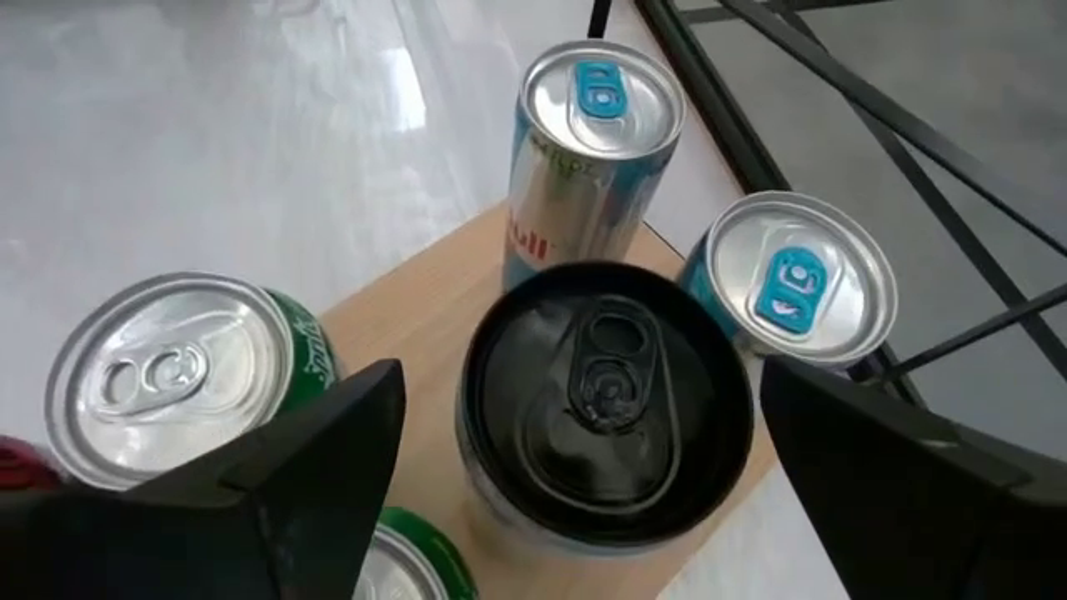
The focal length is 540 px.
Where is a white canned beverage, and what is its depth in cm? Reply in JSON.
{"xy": [787, 274], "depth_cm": 14.8}
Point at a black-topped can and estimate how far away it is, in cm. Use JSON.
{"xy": [606, 402], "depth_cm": 10.5}
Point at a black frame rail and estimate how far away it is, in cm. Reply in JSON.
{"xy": [894, 125], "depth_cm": 18.3}
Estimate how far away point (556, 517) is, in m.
0.10
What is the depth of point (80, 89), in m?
0.37
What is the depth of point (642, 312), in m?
0.12
